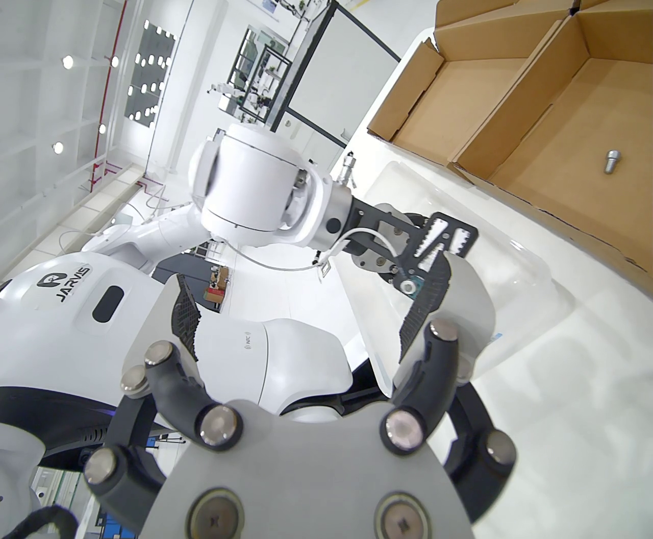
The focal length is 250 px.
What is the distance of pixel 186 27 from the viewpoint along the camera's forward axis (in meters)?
4.531

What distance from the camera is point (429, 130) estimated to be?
486 mm

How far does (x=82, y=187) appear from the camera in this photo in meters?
5.227

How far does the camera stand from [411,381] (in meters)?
0.067

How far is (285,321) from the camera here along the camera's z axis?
1.768ft

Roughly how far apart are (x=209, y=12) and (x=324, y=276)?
5.782 meters

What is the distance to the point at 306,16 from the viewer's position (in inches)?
187.24

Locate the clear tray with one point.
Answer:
(531, 285)

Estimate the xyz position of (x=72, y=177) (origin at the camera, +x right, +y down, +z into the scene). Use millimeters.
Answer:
(-4933, -1634, 4825)

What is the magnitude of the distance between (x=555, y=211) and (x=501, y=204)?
66mm

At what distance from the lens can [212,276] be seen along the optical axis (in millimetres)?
4338

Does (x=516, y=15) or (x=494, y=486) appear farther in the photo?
(x=516, y=15)

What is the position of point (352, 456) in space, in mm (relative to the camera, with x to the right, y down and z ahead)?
(9, 44, 52)

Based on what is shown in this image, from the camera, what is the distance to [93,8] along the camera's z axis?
350.5 centimetres

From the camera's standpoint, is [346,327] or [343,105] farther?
[346,327]

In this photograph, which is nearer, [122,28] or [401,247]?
[401,247]

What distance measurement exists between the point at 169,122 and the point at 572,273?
688.4 centimetres

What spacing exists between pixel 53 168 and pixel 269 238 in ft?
21.398
